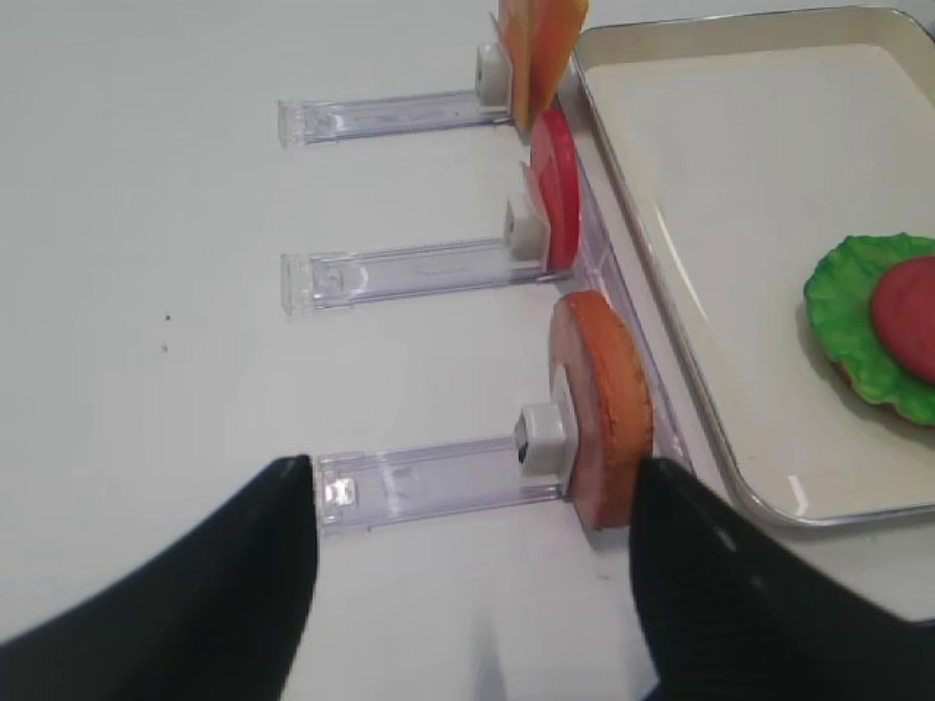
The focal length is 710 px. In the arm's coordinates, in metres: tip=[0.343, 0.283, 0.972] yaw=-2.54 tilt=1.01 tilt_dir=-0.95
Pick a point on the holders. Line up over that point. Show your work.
Holders: at (424, 482)
Going straight down, the gripper lands at: (486, 691)
Error right in the picture ~ -0.027 m
Error up in the picture ~ 0.086 m
Picture right, in the arm's axes = (cos(yaw), sin(yaw)) = (cos(-2.54), sin(-2.54)) = (-0.824, -0.566)
Picture up, in the arm's axes = (-sin(yaw), cos(yaw)) = (0.566, -0.824)
Move = error right * picture right + error up * picture up = -0.027 * (-0.824, -0.566) + 0.086 * (0.566, -0.824) = (0.071, -0.056) m
Goal = tip + move = (0.343, 0.283) + (0.071, -0.056) = (0.414, 0.227) m
Distance to move = sqrt(0.071**2 + (-0.056)**2) = 0.090 m
Lined up before moving (within 0.02 m)? 0.090 >= 0.02, so no
